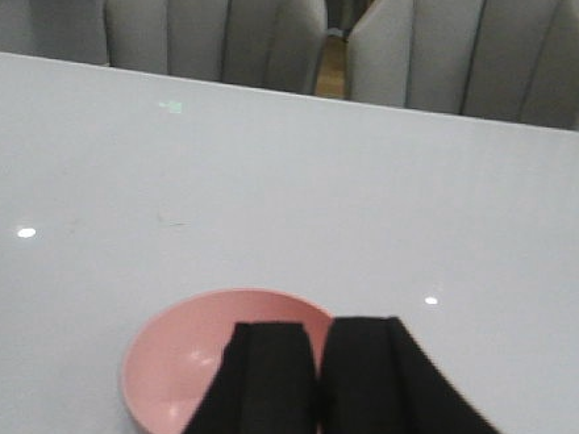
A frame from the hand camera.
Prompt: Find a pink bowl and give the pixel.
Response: x=182, y=372

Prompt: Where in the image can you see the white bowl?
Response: Can't see any white bowl

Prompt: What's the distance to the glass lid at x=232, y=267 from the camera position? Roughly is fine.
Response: Not in view

